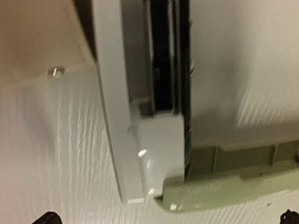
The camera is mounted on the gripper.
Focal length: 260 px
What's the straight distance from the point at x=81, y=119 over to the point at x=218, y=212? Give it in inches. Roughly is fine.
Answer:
4
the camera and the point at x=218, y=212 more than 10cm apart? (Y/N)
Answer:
Y
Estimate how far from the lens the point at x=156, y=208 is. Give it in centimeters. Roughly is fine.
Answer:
15
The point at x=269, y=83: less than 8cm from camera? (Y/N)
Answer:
N
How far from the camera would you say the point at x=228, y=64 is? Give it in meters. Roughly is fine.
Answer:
0.12
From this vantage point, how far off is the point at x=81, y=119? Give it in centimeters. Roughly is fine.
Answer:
12
